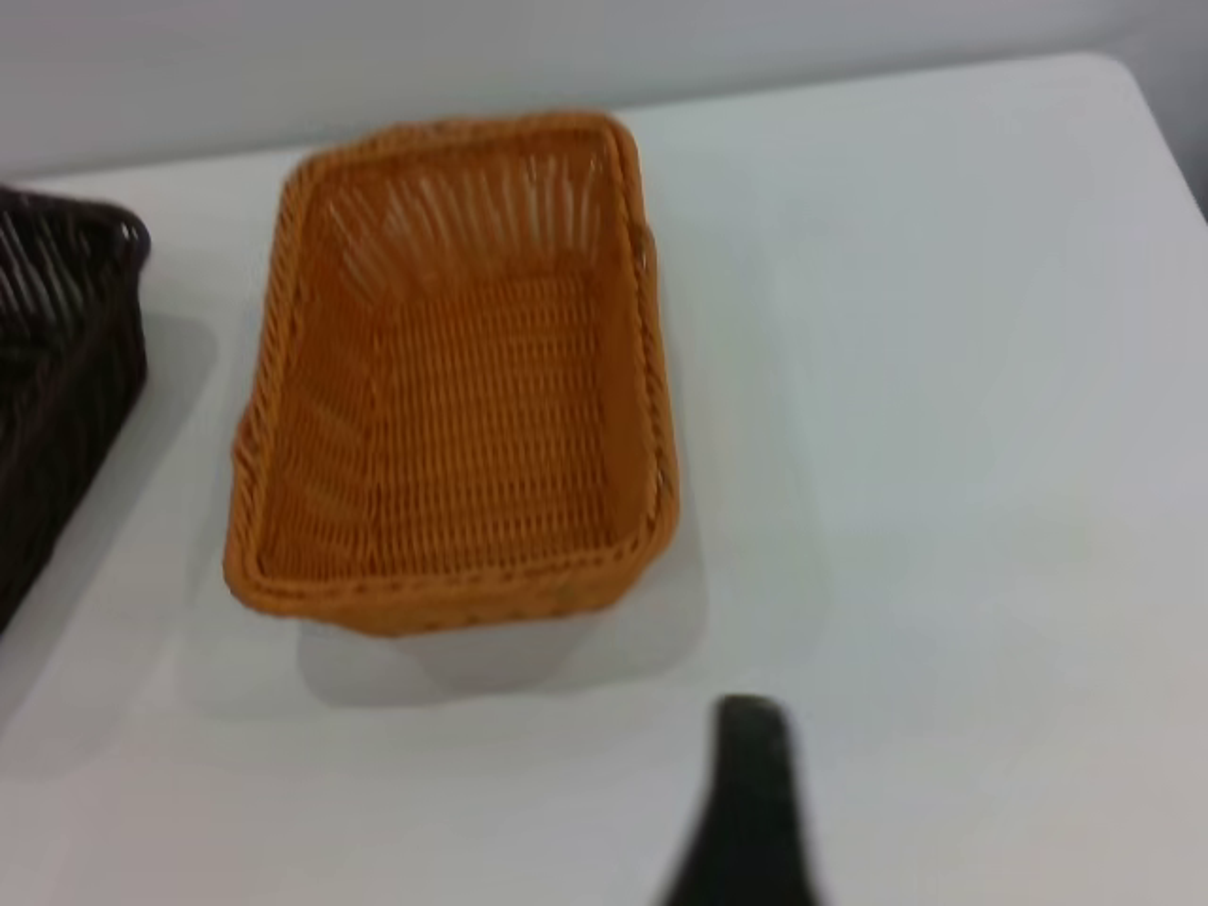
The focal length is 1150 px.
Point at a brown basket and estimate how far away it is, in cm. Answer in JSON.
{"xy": [455, 448], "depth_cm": 60.3}
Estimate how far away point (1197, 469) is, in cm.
54.8
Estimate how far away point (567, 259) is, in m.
0.671
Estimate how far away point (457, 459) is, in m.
0.599
